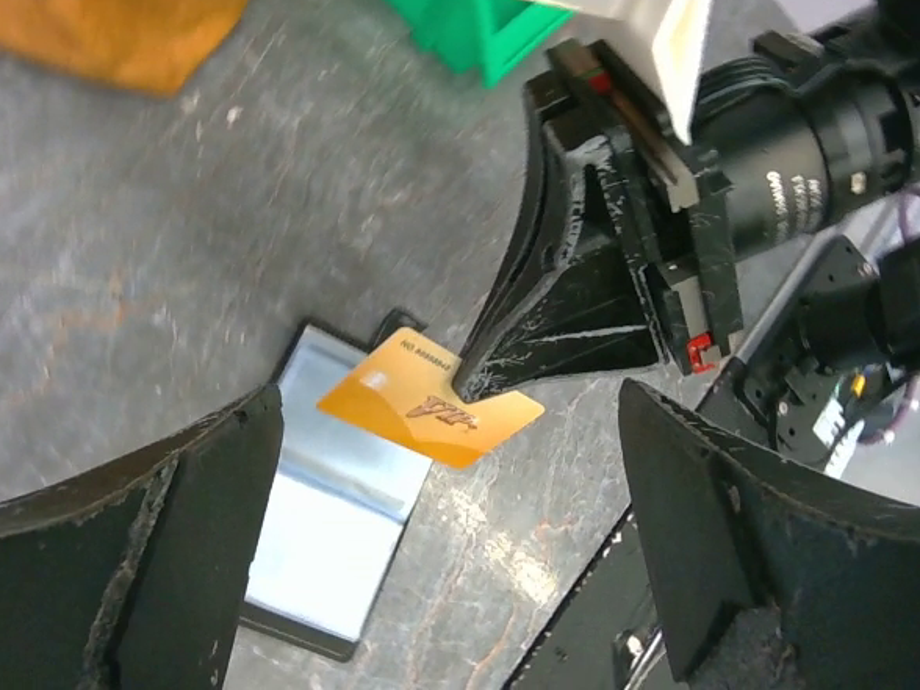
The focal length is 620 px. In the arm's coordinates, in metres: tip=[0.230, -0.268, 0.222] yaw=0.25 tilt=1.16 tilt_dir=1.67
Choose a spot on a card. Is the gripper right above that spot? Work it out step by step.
Card: at (396, 396)
Where the gripper would land: (361, 432)
Gap right in the image ≈ 0.010 m
Gap up in the image ≈ 0.013 m
Image right, in the arm's axes = (cos(yaw), sin(yaw)) = (cos(0.25), sin(0.25)) = (0.969, 0.247)
Image up, in the arm's axes = (-sin(yaw), cos(yaw)) = (-0.247, 0.969)
Move = gap right × image right + gap up × image up = 0.010 × (0.969, 0.247) + 0.013 × (-0.247, 0.969) = (0.006, 0.015) m
Goal = tip + move = (0.230, -0.268) + (0.006, 0.015) = (0.236, -0.253) m
Distance to move = √(0.006² + 0.015²) = 0.016 m
Lined up (within 0.02 m)? 0.016 < 0.02, so yes
